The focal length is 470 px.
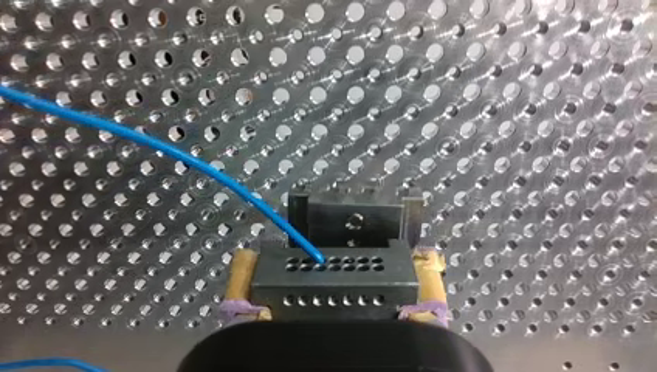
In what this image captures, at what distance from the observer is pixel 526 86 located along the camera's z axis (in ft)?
0.794

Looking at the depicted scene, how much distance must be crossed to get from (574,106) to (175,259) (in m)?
0.245

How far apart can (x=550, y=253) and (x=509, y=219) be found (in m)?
0.035

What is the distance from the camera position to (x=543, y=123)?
0.819 ft

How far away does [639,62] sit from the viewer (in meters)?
0.235

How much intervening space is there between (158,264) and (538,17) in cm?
25.4

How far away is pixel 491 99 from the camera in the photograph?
24.5cm

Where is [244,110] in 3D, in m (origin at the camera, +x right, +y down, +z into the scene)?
(-0.047, -0.048, 0.252)

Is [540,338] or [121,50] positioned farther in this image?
[540,338]

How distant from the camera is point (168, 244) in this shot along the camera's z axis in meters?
0.287

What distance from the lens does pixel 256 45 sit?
23.9 cm

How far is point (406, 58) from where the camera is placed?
238mm

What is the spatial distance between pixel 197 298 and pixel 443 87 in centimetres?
19.8

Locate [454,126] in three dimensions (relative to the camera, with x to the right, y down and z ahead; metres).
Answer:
(0.067, -0.039, 0.251)

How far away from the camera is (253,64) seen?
9.56 inches

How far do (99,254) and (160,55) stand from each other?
0.133 m

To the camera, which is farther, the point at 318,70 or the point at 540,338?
the point at 540,338

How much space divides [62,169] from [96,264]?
6.4cm

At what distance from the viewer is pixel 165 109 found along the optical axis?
0.254 m

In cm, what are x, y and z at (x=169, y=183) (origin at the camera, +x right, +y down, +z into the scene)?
(-9.4, -0.9, 27.4)
